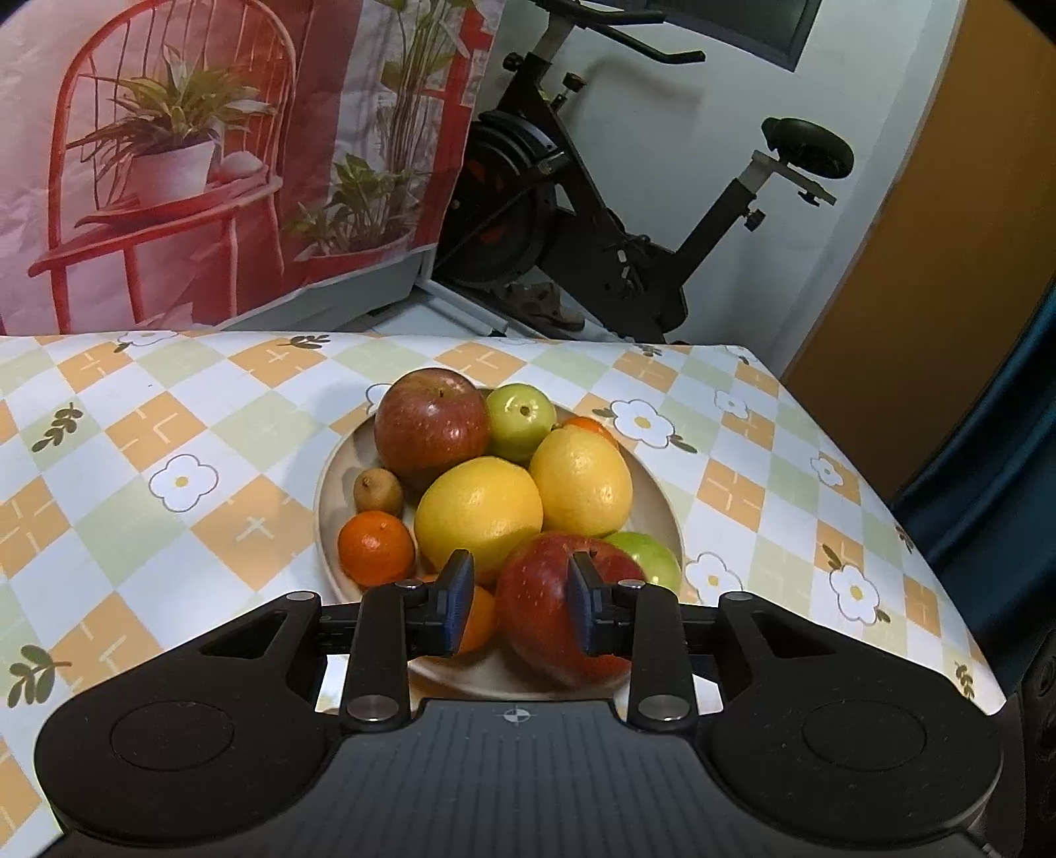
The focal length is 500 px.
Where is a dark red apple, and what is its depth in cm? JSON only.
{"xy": [430, 421], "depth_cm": 24.3}
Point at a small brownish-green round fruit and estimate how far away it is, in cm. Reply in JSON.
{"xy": [375, 490], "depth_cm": 23.9}
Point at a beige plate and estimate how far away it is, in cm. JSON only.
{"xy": [493, 671], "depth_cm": 19.9}
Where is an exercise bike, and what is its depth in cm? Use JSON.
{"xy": [507, 224], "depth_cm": 119.1}
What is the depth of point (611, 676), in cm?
16.3
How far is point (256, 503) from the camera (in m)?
0.242
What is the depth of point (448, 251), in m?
1.302
